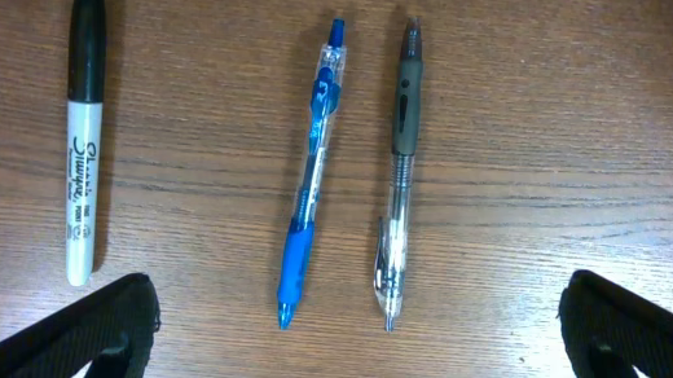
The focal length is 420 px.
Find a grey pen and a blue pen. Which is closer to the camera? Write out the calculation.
Grey pen: at (394, 224), depth: about 19.0 cm
Blue pen: at (333, 49), depth: about 17.0 cm
Comparison: 17.0 < 19.0
Answer: blue pen
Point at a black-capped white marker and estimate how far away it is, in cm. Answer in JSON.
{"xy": [86, 56], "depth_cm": 16.6}
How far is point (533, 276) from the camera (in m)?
0.21
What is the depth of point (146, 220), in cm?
19.3
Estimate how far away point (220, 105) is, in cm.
18.3
